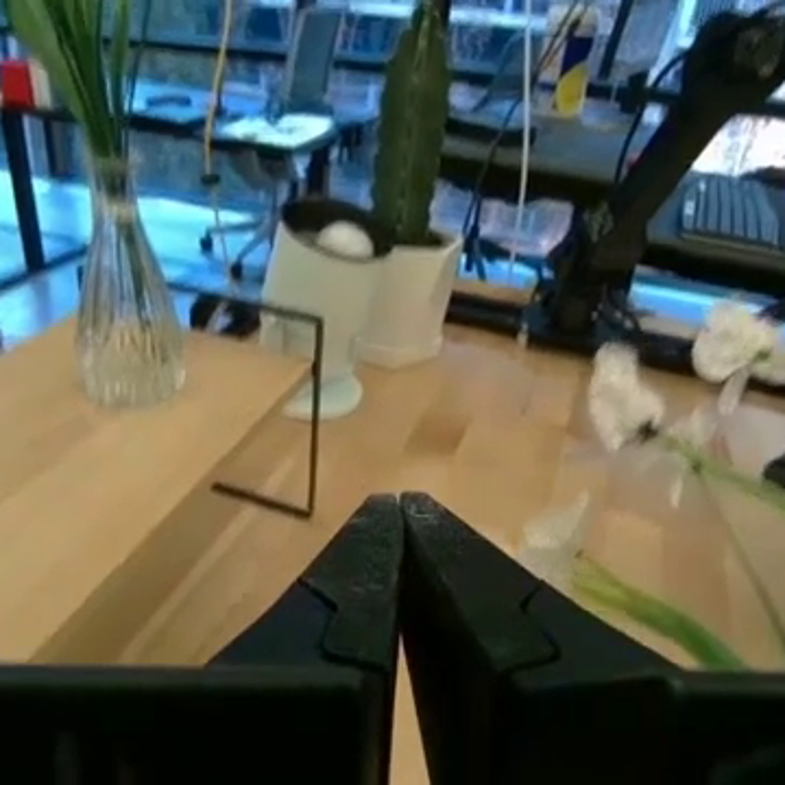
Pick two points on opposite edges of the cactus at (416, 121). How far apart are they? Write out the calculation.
Physical size: about 6.9 cm
Edges: (381, 118), (446, 124)
Size in pixels = sqrt((446 - 381)^2 + (124 - 118)^2) = 65 px
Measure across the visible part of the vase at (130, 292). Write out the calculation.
Physical size: about 14.4 cm
Edges: (130, 164), (130, 406)
Size in pixels = 406 - 164 = 242 px
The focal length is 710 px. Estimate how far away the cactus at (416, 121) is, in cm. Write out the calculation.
Depth = focal length * physical size / size in pixels = 710 * 6.9 / 65 = 75.4 cm
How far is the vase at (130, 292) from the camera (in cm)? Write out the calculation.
Depth = focal length * physical size / size in pixels = 710 * 14.4 / 242 = 42.2 cm
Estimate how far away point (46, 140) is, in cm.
380.4
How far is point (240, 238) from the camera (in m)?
3.634
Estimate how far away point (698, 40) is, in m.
0.616
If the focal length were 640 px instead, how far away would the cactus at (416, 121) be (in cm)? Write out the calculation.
Depth = focal length * physical size / size in pixels = 640 * 6.9 / 65 = 67.9 cm
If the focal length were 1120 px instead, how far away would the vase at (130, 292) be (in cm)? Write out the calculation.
Depth = focal length * physical size / size in pixels = 1120 * 14.4 / 242 = 66.6 cm
